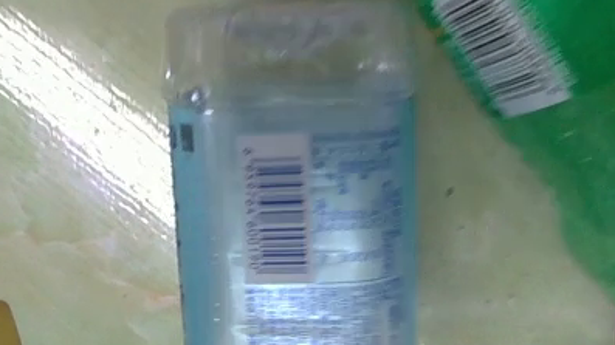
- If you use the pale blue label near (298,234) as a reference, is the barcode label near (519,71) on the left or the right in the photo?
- Right
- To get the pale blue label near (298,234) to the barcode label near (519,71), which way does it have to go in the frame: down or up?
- Up
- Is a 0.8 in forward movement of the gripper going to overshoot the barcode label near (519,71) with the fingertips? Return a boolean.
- False
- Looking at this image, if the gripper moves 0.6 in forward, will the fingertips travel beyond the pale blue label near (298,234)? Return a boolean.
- False
